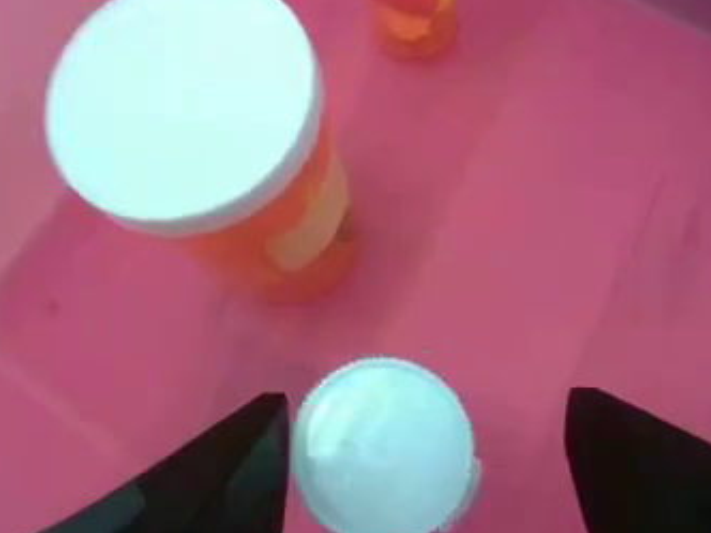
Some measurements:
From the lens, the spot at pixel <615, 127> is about 6.9 in away.
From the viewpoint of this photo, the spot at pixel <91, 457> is 6.6 in away.
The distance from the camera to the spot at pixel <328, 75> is 7.5 in.
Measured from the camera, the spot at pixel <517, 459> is 6.2 in away.
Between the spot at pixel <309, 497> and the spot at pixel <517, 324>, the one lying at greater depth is the spot at pixel <517, 324>.
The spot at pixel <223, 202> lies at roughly 4.3 in from the camera.
